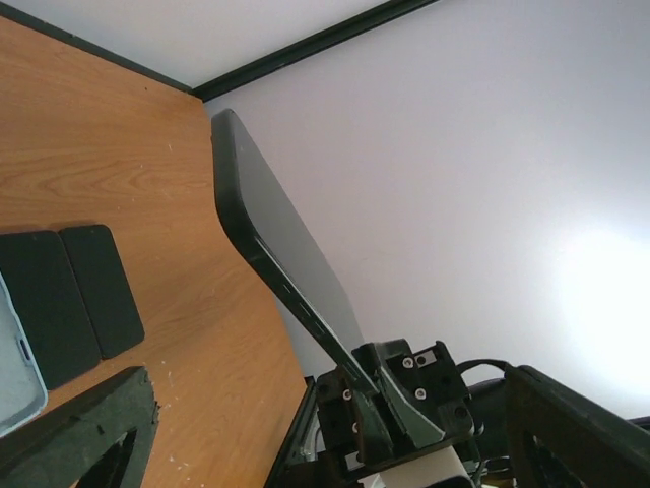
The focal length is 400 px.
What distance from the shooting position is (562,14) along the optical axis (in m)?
0.766

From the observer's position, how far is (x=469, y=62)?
810 millimetres

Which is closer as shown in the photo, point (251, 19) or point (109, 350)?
point (109, 350)

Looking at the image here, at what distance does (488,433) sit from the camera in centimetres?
30.2

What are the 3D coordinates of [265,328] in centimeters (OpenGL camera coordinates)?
(-11.6, -17.3, -82.4)

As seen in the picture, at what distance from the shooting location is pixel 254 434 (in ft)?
2.143

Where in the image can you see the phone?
(275, 239)

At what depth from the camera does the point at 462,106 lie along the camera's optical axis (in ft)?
2.713

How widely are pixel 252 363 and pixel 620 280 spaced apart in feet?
2.529

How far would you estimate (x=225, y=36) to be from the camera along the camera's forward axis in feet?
2.344

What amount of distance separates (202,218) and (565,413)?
703mm

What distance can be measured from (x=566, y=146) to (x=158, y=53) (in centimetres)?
80.3

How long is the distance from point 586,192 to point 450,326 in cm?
39.8

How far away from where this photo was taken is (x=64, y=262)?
1.305 ft

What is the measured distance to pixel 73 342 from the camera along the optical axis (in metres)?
0.381

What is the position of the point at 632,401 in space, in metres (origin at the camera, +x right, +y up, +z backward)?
(0.675, -0.339, -0.855)

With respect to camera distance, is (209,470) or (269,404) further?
(269,404)

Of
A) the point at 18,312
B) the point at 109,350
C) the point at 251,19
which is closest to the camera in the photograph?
the point at 18,312
